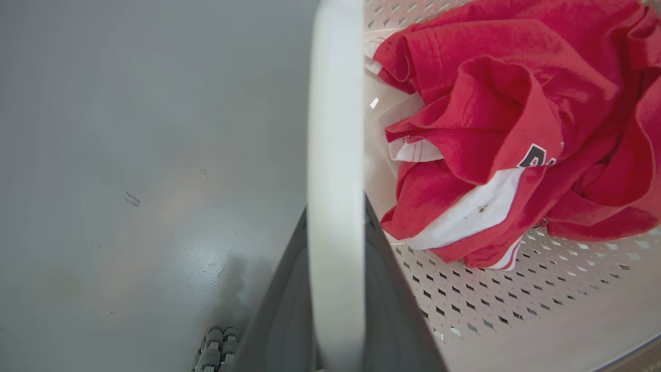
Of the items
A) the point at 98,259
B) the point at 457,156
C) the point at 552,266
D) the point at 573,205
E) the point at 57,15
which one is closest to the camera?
the point at 457,156

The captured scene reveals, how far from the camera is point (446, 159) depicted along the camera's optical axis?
134mm

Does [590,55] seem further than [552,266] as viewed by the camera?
No

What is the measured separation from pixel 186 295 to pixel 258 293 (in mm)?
107

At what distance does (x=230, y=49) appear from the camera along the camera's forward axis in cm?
33.8

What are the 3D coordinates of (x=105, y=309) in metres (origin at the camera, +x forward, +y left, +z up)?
(0.347, 0.322, -0.191)

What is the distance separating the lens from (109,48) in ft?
0.983

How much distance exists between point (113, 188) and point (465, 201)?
1.329ft

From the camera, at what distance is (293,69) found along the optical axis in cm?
36.4

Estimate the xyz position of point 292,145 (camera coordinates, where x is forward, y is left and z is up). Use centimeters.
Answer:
(38.1, 5.6, 4.7)

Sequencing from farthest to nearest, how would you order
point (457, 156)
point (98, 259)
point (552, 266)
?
point (98, 259) → point (552, 266) → point (457, 156)

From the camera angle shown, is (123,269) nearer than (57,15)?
No

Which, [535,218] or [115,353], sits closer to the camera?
[535,218]

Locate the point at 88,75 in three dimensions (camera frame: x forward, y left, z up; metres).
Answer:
(0.298, 0.296, 0.126)

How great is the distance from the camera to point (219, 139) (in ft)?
1.165

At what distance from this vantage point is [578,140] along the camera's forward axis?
0.151m

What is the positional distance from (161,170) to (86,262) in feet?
0.535

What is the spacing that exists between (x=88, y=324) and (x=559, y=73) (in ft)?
1.917

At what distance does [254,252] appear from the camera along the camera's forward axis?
39.6cm

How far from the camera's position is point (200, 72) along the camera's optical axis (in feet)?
1.096

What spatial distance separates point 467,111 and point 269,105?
291 mm

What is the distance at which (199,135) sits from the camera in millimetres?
347

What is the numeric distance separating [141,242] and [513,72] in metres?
0.441
